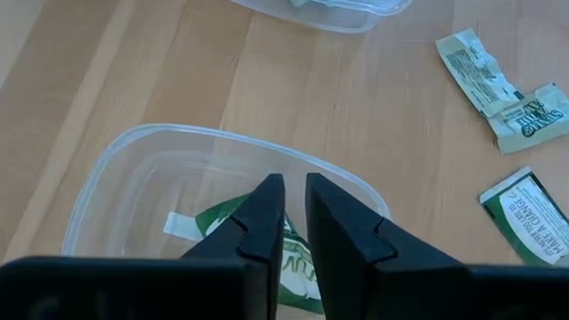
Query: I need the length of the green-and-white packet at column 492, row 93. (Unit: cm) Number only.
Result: 6
